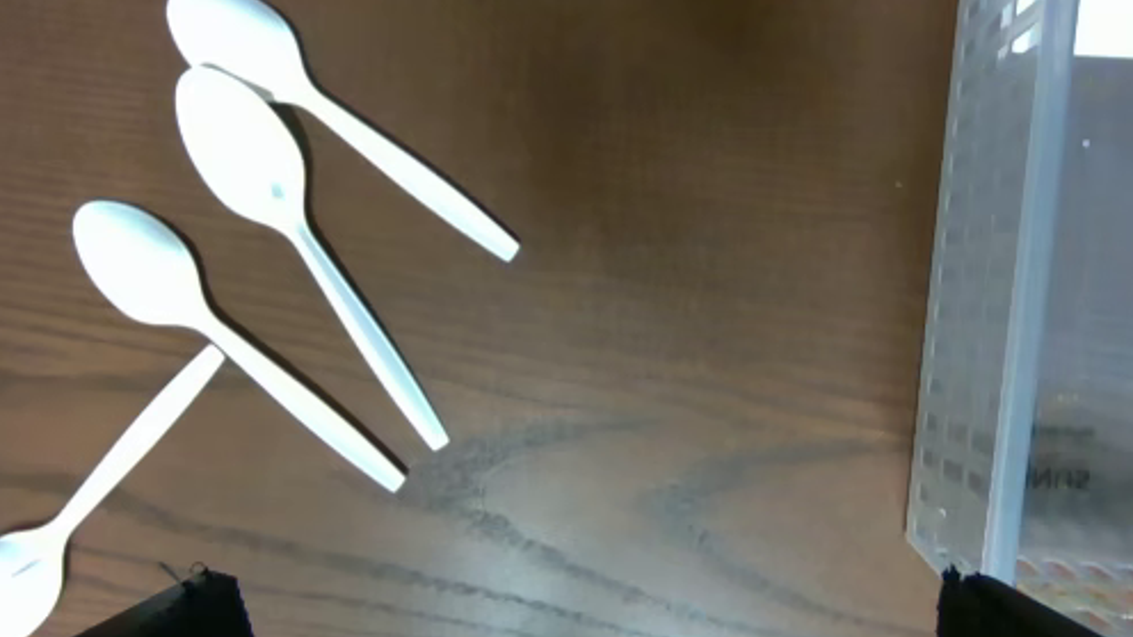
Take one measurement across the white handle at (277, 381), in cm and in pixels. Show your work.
Real size: about 9.7 cm
Opposite edges: (209, 325), (399, 483)
Size in pixels = sqrt((399 - 209)^2 + (483 - 325)^2) = 247 px
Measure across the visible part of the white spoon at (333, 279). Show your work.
Real size: about 17.3 cm
Opposite edges: (187, 71), (446, 441)
Size in pixels = sqrt((446 - 187)^2 + (441 - 71)^2) = 452 px
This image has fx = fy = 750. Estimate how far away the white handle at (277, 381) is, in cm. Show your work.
Depth = focal length * real size / size in pixels = 750 * 9.7 / 247 = 29.5 cm
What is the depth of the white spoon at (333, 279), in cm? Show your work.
Depth = focal length * real size / size in pixels = 750 * 17.3 / 452 = 28.7 cm
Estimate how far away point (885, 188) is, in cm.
28.1
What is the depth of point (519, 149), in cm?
28.5
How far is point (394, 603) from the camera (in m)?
0.30
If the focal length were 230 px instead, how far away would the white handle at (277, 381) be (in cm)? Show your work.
Depth = focal length * real size / size in pixels = 230 * 9.7 / 247 = 9.0 cm
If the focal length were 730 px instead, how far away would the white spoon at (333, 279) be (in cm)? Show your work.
Depth = focal length * real size / size in pixels = 730 * 17.3 / 452 = 27.9 cm
